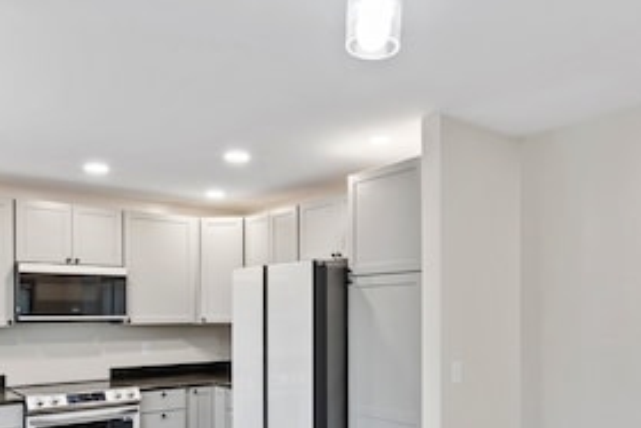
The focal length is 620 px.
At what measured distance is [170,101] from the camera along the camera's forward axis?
3.05m

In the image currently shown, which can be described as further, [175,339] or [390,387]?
[175,339]

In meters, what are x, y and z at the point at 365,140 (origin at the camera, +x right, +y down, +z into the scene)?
(0.26, -0.39, 3.68)

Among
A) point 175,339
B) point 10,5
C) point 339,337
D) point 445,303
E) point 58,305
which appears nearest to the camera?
point 10,5

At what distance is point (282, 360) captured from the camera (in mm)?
3694

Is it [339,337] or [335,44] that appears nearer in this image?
[335,44]

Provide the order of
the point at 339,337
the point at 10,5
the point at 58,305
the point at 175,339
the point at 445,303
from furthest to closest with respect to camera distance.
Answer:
1. the point at 175,339
2. the point at 58,305
3. the point at 339,337
4. the point at 445,303
5. the point at 10,5

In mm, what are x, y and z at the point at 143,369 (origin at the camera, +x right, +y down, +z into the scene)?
(-1512, 1347, 5107)

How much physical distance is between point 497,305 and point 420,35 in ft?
5.24

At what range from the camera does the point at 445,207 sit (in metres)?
3.09

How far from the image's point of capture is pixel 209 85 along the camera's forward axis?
284 cm

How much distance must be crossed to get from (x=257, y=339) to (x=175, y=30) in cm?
218

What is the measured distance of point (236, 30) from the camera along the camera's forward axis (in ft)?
7.59

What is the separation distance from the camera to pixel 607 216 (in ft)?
10.2

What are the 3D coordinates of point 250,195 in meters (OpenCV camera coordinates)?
(-0.58, -0.11, 5.27)

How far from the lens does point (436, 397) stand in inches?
115

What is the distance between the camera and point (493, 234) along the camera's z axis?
131 inches

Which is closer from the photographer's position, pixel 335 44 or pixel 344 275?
pixel 335 44

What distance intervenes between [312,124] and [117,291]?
2322mm

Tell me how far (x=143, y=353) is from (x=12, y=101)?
2706mm

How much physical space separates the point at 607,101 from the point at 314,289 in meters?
1.75

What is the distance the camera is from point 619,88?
2823 millimetres

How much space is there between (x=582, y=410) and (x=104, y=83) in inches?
110
